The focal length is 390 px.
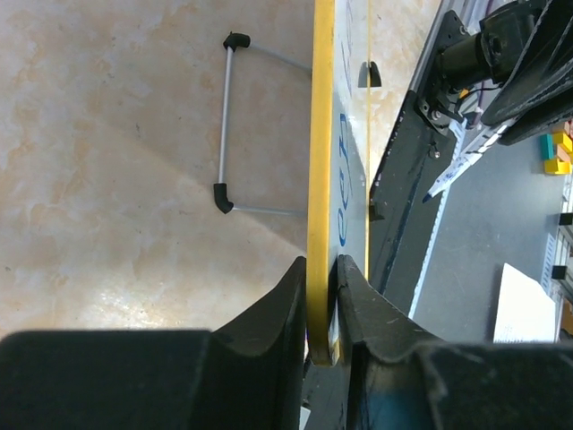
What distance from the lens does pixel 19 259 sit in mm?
247

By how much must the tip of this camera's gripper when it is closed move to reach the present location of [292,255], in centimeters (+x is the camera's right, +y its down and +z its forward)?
(-0.8, 1.9, 21.4)

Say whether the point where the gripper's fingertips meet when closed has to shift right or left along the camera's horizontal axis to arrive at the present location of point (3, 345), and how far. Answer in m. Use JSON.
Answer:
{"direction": "left", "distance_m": 0.040}

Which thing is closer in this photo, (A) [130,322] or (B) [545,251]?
(A) [130,322]

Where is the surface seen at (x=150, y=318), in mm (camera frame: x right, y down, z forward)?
(-97, 74, 288)

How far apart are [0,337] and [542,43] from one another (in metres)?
0.355

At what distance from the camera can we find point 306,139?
38.2cm

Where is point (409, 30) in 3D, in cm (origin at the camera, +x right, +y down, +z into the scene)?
(16.5, -24.8, 50.3)

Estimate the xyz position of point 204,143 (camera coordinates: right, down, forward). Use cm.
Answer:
(-6.6, -5.8, 32.1)

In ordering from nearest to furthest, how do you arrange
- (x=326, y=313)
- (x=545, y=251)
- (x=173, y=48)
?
(x=326, y=313) < (x=173, y=48) < (x=545, y=251)

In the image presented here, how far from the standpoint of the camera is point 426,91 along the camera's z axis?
505mm

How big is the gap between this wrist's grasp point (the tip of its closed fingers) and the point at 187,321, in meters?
0.187

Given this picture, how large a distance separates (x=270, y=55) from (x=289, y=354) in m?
0.337

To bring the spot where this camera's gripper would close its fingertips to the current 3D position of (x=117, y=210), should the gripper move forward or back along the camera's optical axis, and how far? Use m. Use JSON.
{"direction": "forward", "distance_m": 0.132}

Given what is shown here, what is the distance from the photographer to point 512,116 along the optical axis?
202mm

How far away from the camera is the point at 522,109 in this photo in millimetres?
196

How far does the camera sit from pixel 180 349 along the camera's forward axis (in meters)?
0.035

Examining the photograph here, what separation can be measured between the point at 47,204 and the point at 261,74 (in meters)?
0.204

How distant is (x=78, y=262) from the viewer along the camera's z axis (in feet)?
0.868

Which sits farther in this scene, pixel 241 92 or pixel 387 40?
pixel 387 40

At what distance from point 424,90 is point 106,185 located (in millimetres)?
408

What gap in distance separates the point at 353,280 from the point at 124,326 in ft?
0.712

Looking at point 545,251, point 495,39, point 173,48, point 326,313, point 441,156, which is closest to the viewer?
point 326,313

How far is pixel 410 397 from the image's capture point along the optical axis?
0.037 m

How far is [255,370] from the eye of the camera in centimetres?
4.7

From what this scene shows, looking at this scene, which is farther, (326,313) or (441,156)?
(441,156)

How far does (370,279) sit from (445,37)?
37.8 centimetres
